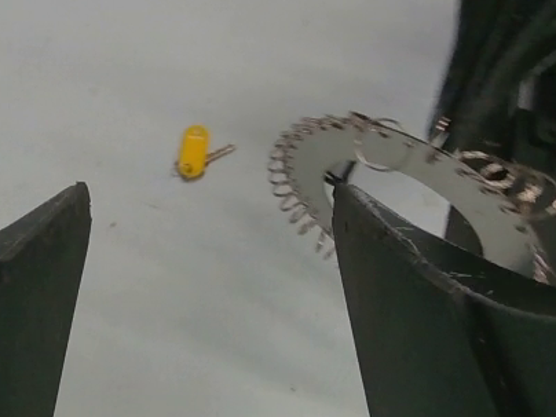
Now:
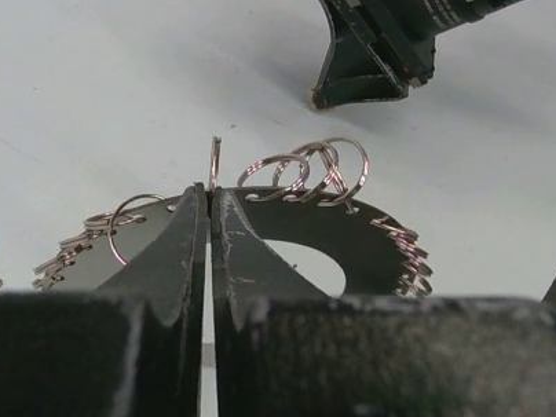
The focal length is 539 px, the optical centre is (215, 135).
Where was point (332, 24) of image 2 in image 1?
moved
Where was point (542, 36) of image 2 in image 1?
[367, 39]
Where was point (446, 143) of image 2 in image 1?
hidden
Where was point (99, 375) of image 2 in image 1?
on the gripper
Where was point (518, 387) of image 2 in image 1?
on the gripper
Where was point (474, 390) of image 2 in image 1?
on the gripper
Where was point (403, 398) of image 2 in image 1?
on the gripper
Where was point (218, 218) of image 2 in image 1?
on the gripper
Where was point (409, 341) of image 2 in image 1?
on the gripper
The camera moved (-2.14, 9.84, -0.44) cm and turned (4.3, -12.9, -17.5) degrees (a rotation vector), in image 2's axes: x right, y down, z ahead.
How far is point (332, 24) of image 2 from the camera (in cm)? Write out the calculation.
In image 1: it moved, so can't triangulate
Depth by eye ≈ 37.4 cm
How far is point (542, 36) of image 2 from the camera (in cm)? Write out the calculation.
In image 1: (367, 39)
Lens distortion: small
Corrected for the turn = (367, 39) rotated by (-4.3, 12.9, 17.5) degrees = (524, 146)
Disparity in y = 146 − 36 = 110 px
Pixels from centre = 146 − 135 = 11 px
Depth = (focal length × move down − pixels from centre × move ahead) ÷ disparity = (539 × 9.84 − 11 × (-0.44)) ÷ 110 = (5303.76 − (-4.84)) ÷ 110 = 5308.6 ÷ 110 = 48.3 cm
